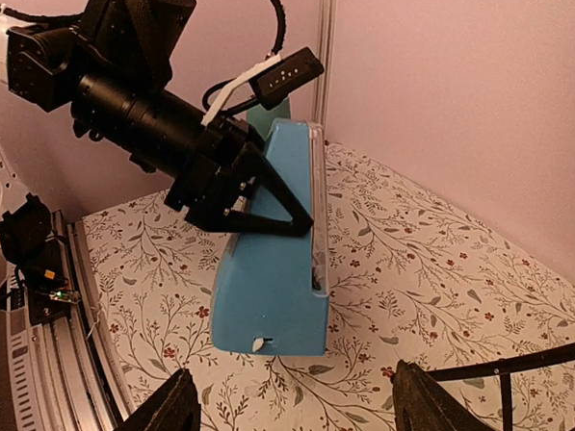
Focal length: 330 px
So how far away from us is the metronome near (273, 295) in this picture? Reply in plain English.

Its depth is about 10.5 inches.

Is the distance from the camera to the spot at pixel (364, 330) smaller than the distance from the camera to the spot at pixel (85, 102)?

nope

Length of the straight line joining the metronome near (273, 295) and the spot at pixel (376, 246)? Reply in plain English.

approx 13.2 inches

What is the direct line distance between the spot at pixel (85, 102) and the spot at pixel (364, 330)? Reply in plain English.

It's about 15.9 inches.

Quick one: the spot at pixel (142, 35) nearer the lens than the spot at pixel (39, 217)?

yep

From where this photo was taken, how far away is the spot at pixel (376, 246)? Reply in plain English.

Maybe 21.9 inches.

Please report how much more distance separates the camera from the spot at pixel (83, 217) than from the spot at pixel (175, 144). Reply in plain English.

Close to 14.9 inches.

